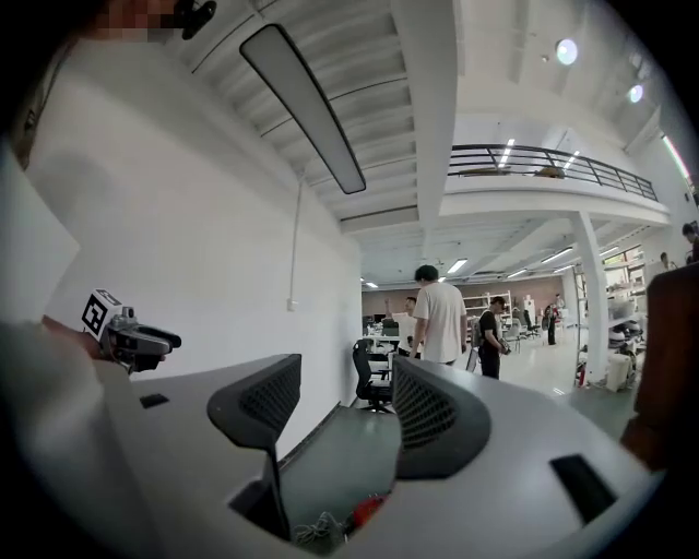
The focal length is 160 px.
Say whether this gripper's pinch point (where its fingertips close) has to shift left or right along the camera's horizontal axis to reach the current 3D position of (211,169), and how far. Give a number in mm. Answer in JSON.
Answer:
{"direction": "left", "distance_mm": 788}

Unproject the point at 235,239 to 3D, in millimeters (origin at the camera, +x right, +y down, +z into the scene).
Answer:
(-689, -219, 865)

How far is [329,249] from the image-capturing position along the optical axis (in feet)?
6.899

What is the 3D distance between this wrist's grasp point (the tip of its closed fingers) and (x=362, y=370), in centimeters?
237.6

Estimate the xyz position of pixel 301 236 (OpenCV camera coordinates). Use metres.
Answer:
(-0.467, -0.386, 1.547)

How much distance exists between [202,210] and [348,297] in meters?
2.210

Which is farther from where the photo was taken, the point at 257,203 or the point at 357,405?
the point at 357,405

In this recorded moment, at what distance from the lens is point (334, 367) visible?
1899 millimetres

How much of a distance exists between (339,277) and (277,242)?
3.949 ft

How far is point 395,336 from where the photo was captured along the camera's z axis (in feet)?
14.652

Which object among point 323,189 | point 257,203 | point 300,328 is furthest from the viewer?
point 323,189

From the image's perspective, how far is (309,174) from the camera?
154.0cm

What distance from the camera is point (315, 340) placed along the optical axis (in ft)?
5.178

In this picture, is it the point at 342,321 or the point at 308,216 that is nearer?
the point at 308,216

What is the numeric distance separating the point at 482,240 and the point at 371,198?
2643 mm

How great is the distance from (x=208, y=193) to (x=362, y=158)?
4.243 feet

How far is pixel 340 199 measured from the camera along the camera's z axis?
1.987 m

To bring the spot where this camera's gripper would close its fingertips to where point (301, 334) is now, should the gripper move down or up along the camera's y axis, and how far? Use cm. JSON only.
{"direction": "down", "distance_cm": 47.1}

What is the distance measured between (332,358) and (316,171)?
2.114m

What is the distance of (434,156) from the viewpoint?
41.74 inches

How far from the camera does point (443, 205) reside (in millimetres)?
1813

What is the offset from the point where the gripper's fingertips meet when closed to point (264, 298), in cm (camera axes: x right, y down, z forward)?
(-57.7, 10.3, 94.7)

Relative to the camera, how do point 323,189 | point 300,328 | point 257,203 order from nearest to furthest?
1. point 257,203
2. point 300,328
3. point 323,189

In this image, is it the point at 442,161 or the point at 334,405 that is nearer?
the point at 442,161

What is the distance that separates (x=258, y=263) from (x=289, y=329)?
0.581 meters

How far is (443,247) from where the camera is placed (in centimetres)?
329.8

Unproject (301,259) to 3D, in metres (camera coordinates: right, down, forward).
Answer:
(-0.451, -0.157, 1.513)
